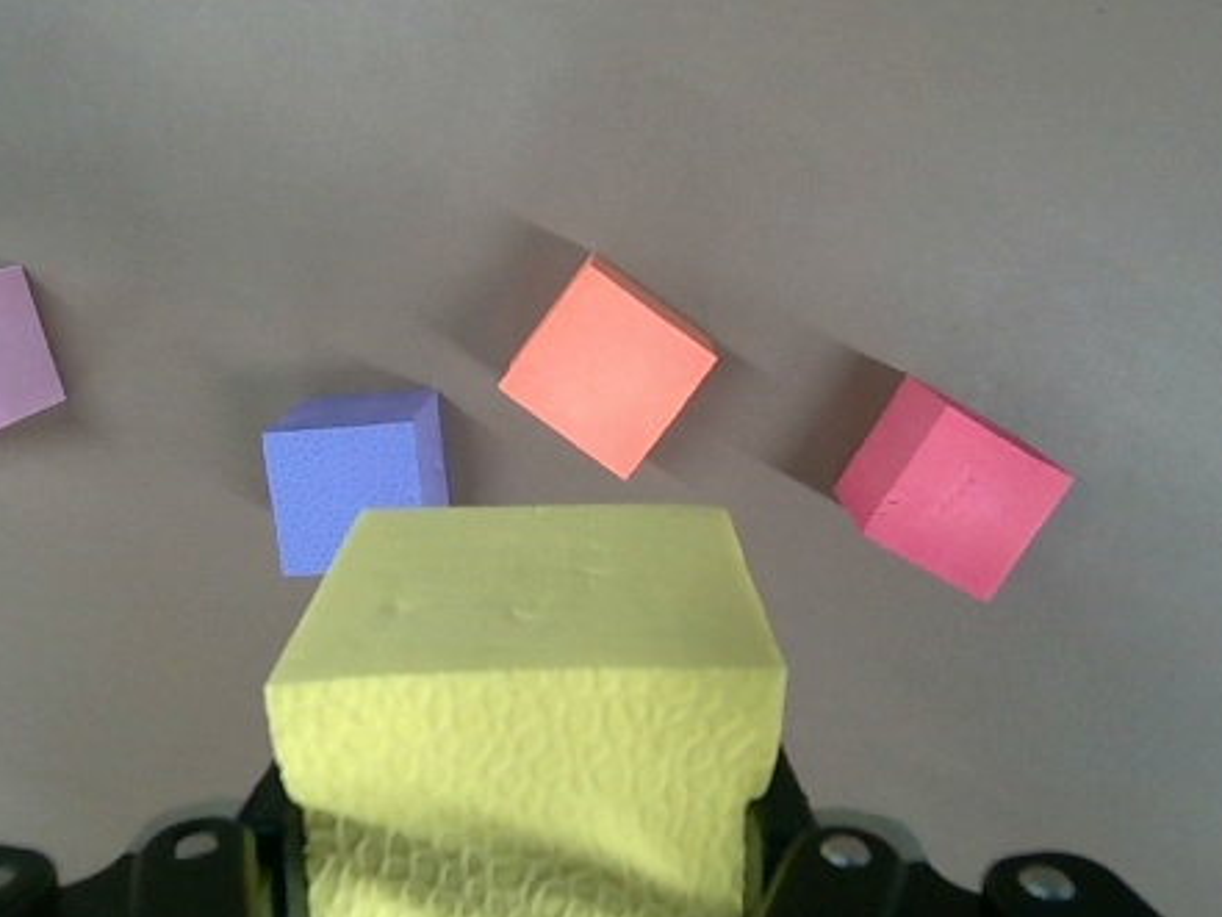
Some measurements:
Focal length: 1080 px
Is the orange block at (613,358) too wide for the jaws at an opening of 120 mm? Format: JSON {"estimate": false}
Toward the yellow block at (527,702), does the orange block at (613,358) need to move up or down in the image? Format: JSON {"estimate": "down"}
With the yellow block at (527,702) as the destination, does the orange block at (613,358) travel closer to the camera or farther from the camera? Format: JSON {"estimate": "closer"}
In the picture, is the red block at (940,488) further left or further right than the yellow block at (527,702)? Format: JSON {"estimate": "right"}
is the red block at (940,488) closer to the camera than the yellow block at (527,702) or farther? one word please
Format: JSON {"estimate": "farther"}
Pick the orange block at (613,358) as your reference: is the red block at (940,488) to the left or to the right in the frame? Format: JSON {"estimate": "right"}
Is the red block at (940,488) too wide to fit in a gripper that opens to 45 mm? Format: JSON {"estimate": true}
